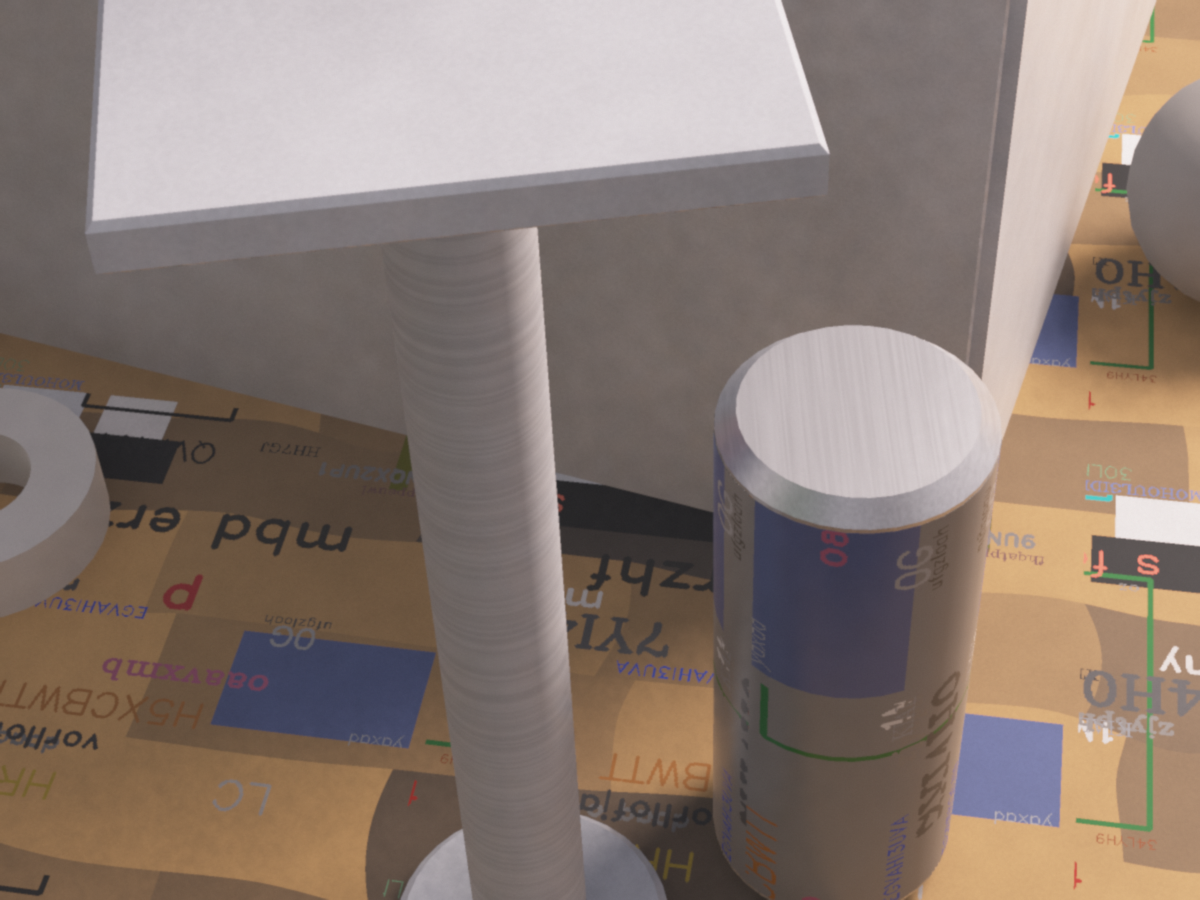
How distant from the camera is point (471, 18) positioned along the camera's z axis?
27.6 centimetres

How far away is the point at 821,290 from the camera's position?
1.660 ft

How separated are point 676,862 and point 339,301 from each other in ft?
0.558

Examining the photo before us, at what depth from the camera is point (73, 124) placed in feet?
1.832

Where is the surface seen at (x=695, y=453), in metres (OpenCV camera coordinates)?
(0.024, 0.001, 0.560)

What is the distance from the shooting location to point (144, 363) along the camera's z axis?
0.616m

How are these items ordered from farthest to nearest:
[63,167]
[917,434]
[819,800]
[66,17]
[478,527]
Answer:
[63,167], [66,17], [819,800], [917,434], [478,527]

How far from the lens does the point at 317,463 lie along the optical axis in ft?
1.937

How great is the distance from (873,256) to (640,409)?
0.286 feet

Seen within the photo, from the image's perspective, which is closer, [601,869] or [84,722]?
[601,869]

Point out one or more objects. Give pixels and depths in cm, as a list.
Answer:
- can (845, 607): 40.8 cm

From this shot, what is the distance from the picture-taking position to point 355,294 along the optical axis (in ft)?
1.852

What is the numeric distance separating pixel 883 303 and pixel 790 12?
3.04 inches

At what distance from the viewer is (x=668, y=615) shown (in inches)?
21.64

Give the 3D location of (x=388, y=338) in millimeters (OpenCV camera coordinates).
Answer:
(-54, -29, 572)

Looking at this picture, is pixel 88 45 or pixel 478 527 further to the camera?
pixel 88 45

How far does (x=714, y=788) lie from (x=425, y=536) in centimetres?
13.4

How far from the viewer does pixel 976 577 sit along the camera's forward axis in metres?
0.422
